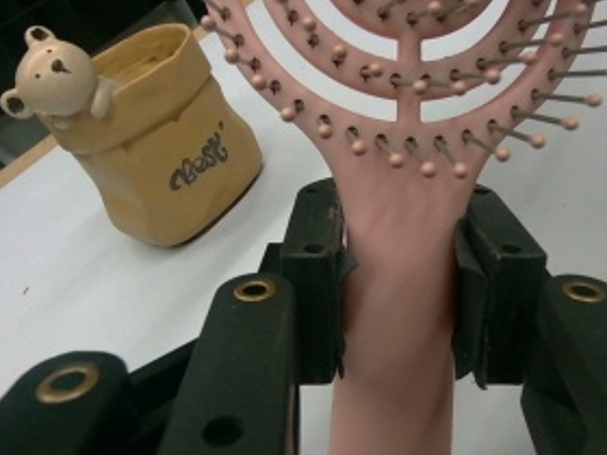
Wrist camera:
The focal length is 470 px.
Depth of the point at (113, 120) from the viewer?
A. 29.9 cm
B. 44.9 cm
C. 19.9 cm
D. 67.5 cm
C.
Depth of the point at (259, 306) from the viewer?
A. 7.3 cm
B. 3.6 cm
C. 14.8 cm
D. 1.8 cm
A.
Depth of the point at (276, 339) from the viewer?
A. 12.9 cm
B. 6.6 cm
B.
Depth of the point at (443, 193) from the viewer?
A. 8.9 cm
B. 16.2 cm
A.
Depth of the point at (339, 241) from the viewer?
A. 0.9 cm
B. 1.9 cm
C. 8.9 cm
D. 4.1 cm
C.
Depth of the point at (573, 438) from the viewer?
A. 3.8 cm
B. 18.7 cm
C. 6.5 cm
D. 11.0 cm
C.
